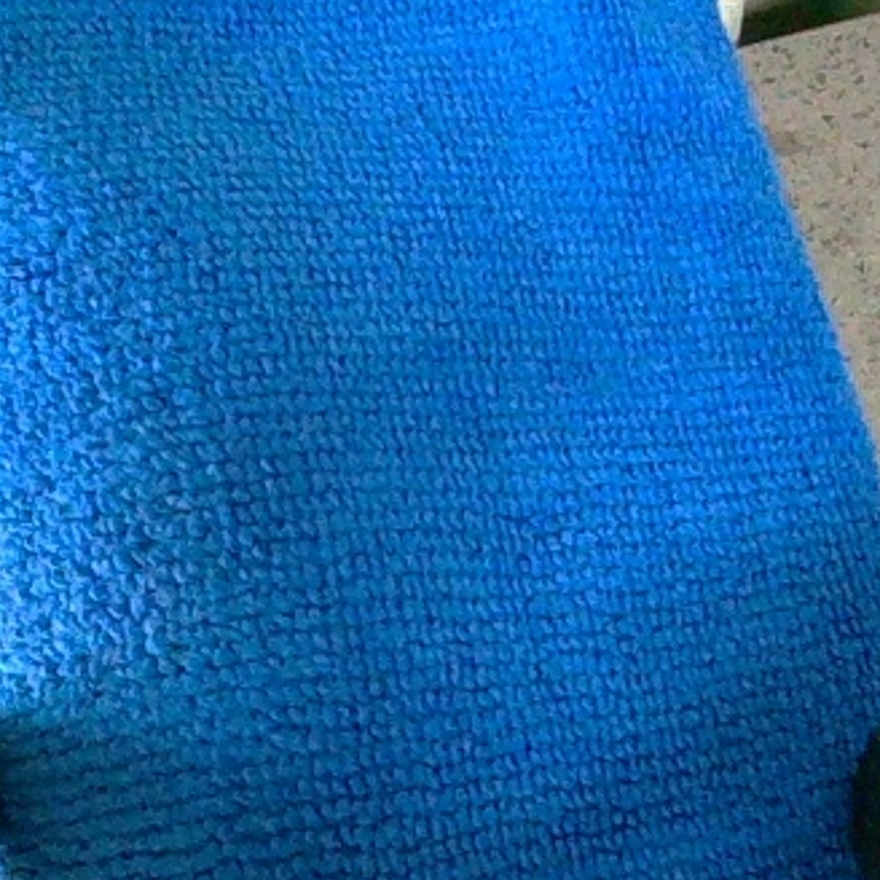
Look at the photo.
in-hand camera vertical offset from the gripper's centerline to the towel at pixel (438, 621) (cm; use signs: + is up):
1.4
the towel depth (from camera) (cm):
9.8
